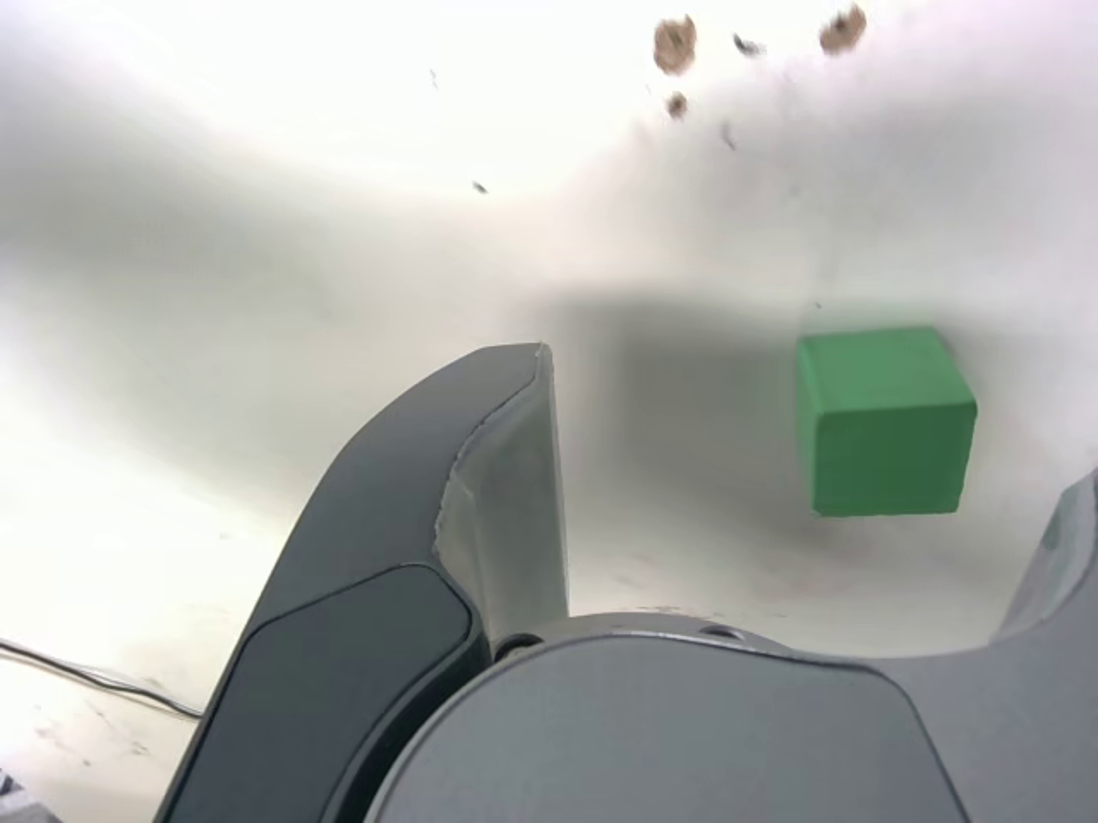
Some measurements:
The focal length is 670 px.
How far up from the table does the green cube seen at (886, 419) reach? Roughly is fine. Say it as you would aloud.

Four centimetres

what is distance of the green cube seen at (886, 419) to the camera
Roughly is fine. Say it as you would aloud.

Seventeen centimetres

